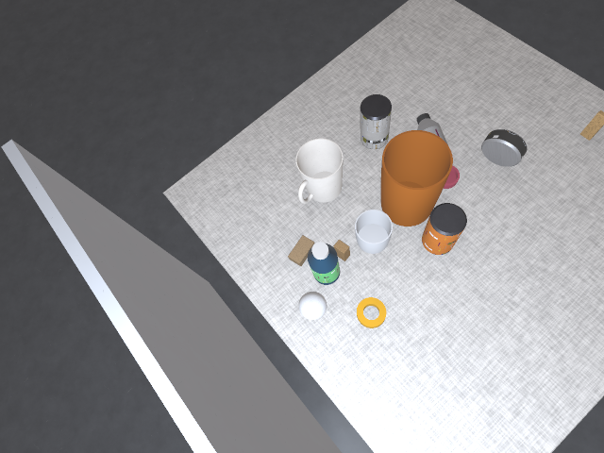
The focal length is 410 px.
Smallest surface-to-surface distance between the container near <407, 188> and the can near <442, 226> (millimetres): 13
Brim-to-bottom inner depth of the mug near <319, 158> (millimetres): 122
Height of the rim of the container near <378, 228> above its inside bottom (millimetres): 65
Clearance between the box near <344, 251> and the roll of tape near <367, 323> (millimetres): 92
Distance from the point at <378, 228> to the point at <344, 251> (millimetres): 111
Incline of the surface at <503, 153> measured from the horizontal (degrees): 90
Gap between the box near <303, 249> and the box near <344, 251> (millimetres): 48
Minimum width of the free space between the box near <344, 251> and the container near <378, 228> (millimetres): 24
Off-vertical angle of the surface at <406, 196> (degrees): 1
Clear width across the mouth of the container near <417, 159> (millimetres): 116
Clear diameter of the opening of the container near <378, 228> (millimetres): 70
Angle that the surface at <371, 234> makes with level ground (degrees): 0
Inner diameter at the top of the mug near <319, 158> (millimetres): 92
